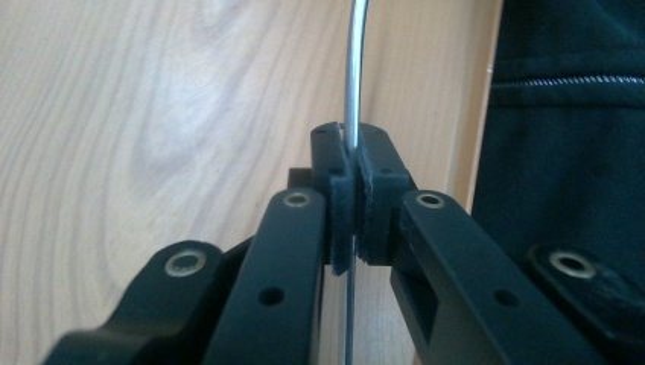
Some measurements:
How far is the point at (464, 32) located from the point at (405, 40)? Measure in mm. ~36 millimetres
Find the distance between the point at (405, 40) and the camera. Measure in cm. 17.3 centimetres from the camera.
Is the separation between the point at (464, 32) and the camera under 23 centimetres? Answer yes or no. Yes.
